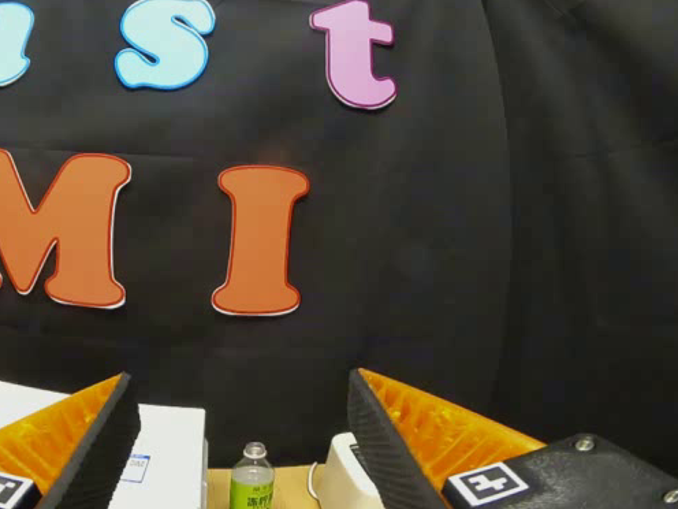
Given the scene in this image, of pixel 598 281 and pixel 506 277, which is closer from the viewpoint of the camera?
pixel 598 281

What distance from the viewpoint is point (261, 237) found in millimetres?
733

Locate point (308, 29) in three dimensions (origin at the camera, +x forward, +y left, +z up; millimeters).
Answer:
(736, 41, 490)

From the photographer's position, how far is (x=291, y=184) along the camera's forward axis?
742 millimetres

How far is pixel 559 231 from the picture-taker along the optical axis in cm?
79.8

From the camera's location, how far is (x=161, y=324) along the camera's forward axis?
2.273 ft

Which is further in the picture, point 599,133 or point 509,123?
point 509,123

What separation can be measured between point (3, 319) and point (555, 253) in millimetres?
1057

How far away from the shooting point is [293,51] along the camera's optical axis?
28.67 inches

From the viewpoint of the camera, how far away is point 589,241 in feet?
2.414

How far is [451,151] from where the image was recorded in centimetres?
83.6

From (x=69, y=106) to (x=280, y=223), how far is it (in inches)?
17.73

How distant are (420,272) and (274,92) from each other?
0.470 meters

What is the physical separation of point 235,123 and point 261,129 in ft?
0.155

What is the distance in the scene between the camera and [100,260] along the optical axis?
650 millimetres

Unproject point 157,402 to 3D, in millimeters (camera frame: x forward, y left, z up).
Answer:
(702, 307, -321)

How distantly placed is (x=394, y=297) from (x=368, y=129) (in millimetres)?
359

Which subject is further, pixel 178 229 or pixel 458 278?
pixel 458 278

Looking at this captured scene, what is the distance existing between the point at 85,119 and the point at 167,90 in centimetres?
15.9

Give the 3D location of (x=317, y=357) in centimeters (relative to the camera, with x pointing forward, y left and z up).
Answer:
(78.3, 3.2, -21.7)

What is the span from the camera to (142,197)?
66.4 centimetres
